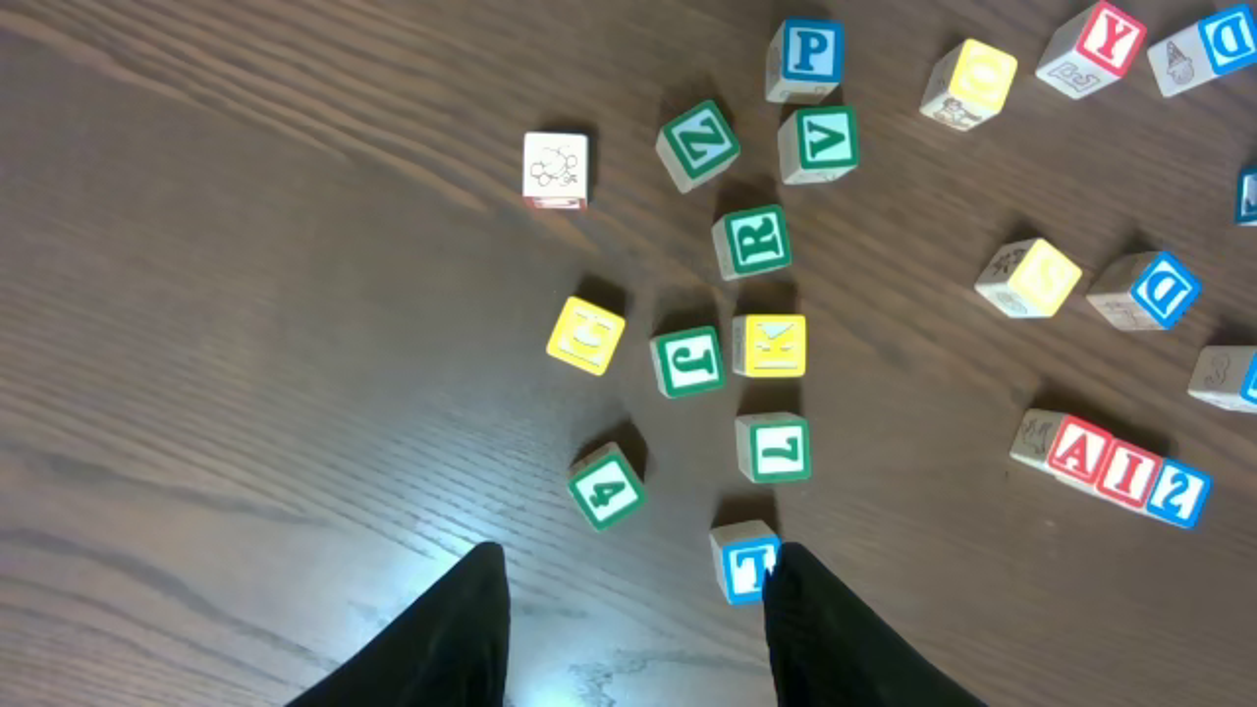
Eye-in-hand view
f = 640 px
1. what's the real distance the yellow block at (582, 340) to the red-edged block at (1132, 464)
In centimetres, please.
29.1 cm
2. How wide is the yellow block at (582, 340) where the fingers would close on it (centimetres)?
3.0 cm
3. Tell me how far into the scene the red-edged block at (1132, 464) sits, measured from the camera. In centimetres, please.
32.8 cm
